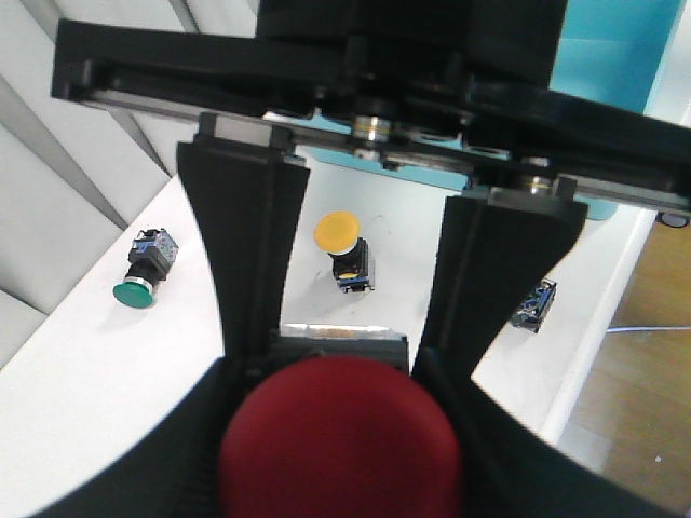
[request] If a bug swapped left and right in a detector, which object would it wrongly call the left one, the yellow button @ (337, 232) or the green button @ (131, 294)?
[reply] the yellow button
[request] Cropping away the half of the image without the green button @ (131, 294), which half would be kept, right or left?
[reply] left
